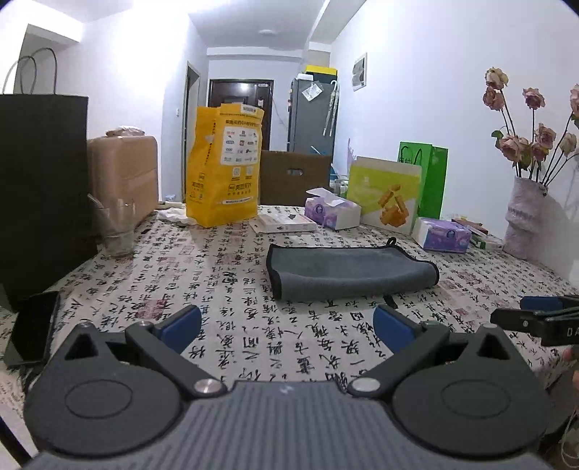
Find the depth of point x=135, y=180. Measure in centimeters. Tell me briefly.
Estimated at 55.9 centimeters.
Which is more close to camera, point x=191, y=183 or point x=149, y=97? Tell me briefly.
Closer: point x=191, y=183
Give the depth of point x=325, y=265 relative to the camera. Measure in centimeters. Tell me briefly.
Approximately 45.8 centimeters.
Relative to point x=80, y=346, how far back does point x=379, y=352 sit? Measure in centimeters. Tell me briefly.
About 21.4 centimeters.
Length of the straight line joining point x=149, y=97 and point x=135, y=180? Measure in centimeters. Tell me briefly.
Best guess: 247.6 centimeters.
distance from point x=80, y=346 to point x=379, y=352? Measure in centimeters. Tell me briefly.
Close to 29.4 centimeters.
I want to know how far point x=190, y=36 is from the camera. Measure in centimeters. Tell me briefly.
I'd estimate 274.1 centimeters.
